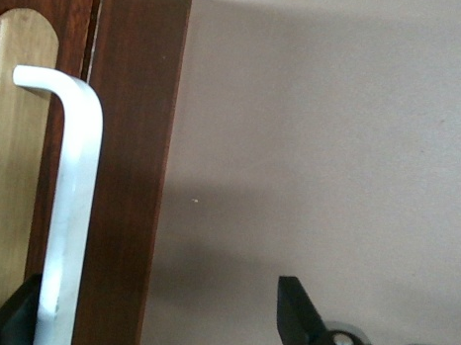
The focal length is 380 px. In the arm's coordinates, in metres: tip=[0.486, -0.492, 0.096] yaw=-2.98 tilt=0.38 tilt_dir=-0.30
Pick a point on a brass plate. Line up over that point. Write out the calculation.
Brass plate: pixel (4, 197)
Where the gripper would land: (227, 252)
Gap right in the image ≈ -0.041 m
Gap up in the image ≈ 0.044 m
Image right, in the arm's axes = (cos(yaw), sin(yaw)) = (cos(-2.98), sin(-2.98)) = (-0.987, -0.161)
Image up, in the arm's axes = (-sin(yaw), cos(yaw)) = (0.161, -0.987)
Move = gap right × image right + gap up × image up = -0.041 × (-0.987, -0.161) + 0.044 × (0.161, -0.987) = (0.048, -0.037) m
New position = tip + move = (0.486, -0.492) + (0.048, -0.037) = (0.534, -0.529) m
Distance to move = √(0.048² + (-0.037)²) = 0.061 m
Already lined up (within 0.02 m)? 0.061 ≥ 0.02, so no
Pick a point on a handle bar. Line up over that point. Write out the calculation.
Handle bar: pixel (72, 207)
Where the gripper would land: (227, 252)
Gap right in the image ≈ -0.008 m
Gap up in the image ≈ 0.041 m
Image right, in the arm's axes = (cos(yaw), sin(yaw)) = (cos(-2.98), sin(-2.98)) = (-0.987, -0.161)
Image up, in the arm's axes = (-sin(yaw), cos(yaw)) = (0.161, -0.987)
Move = gap right × image right + gap up × image up = -0.008 × (-0.987, -0.161) + 0.041 × (0.161, -0.987) = (0.014, -0.039) m
New position = tip + move = (0.486, -0.492) + (0.014, -0.039) = (0.500, -0.531) m
Distance to move = √(0.014² + (-0.039)²) = 0.041 m
Already lined up (within 0.02 m)? 0.041 ≥ 0.02, so no
